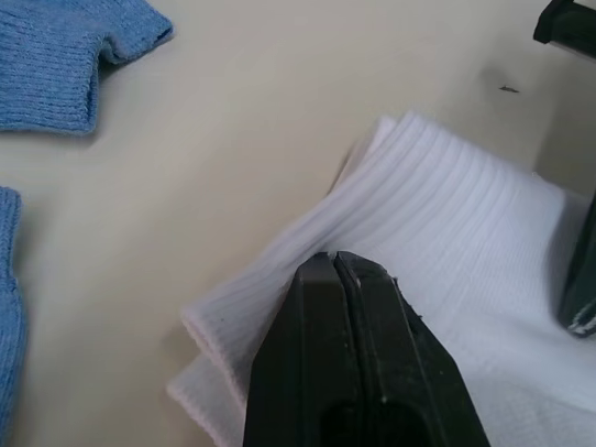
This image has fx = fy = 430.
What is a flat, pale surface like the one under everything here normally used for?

Resting things on

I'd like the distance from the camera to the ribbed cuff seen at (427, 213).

0.107 m

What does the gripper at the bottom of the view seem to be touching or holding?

Its tip seems to be touching the white ribbed fabric.

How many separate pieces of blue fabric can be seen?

Two pieces

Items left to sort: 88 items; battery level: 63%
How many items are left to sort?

There are 88 items left to sort.

